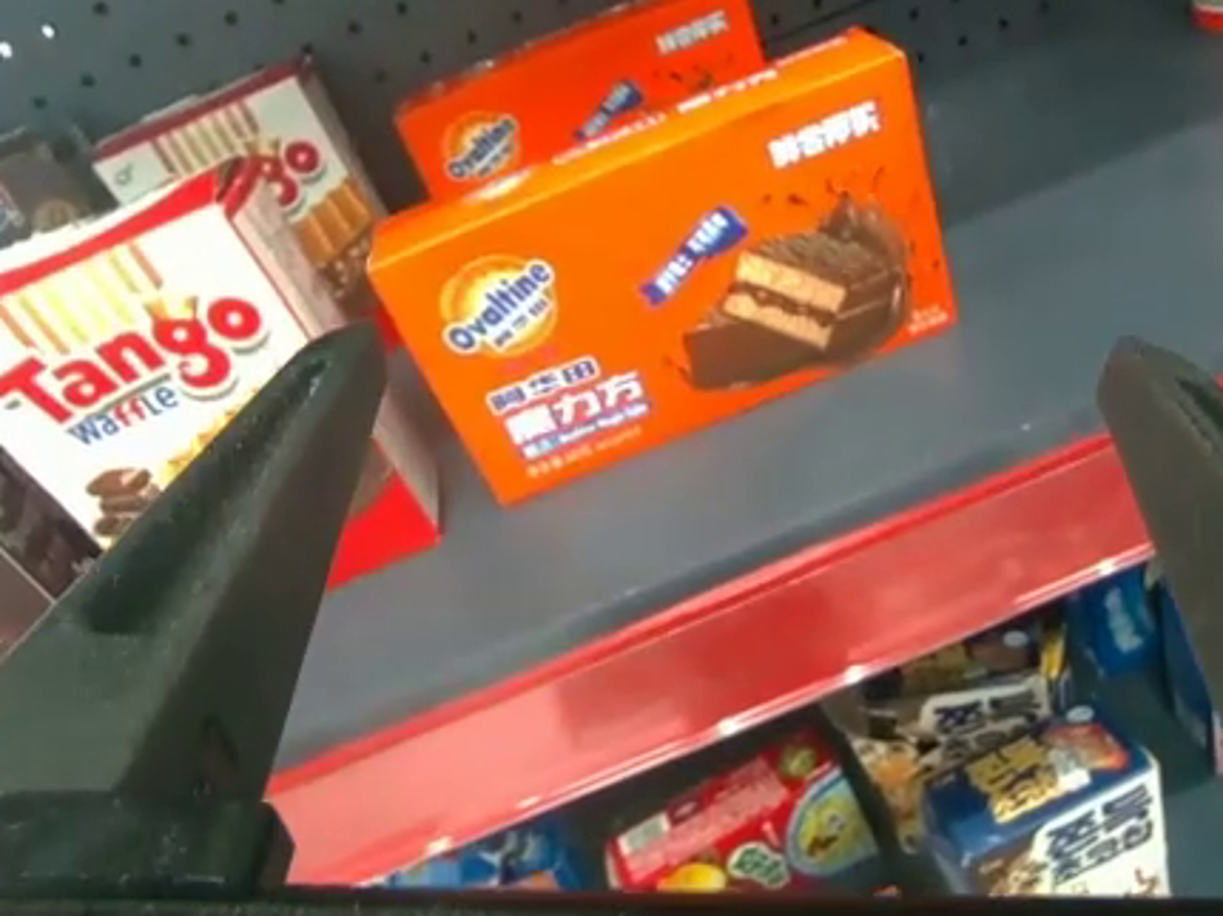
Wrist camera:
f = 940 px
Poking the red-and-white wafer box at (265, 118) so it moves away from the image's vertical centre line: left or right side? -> Right
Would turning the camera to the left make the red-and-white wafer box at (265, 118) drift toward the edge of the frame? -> No
